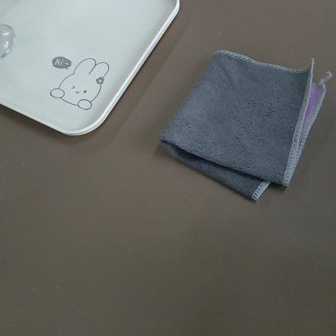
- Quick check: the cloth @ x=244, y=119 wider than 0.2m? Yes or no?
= No.
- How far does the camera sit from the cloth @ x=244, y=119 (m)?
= 0.36
